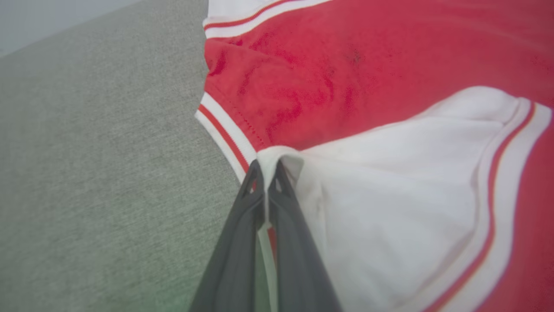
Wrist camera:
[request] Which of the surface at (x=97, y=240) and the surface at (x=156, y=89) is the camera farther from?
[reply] The surface at (x=156, y=89)
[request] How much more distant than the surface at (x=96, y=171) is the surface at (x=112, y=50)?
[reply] 5.7 cm
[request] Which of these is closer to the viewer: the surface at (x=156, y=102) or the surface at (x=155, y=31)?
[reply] The surface at (x=156, y=102)
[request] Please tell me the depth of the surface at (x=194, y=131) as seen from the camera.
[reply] 13.3 cm
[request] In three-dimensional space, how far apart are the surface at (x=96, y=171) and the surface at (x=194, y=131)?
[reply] 6.5 cm
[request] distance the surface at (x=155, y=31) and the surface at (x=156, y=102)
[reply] 8.9 cm
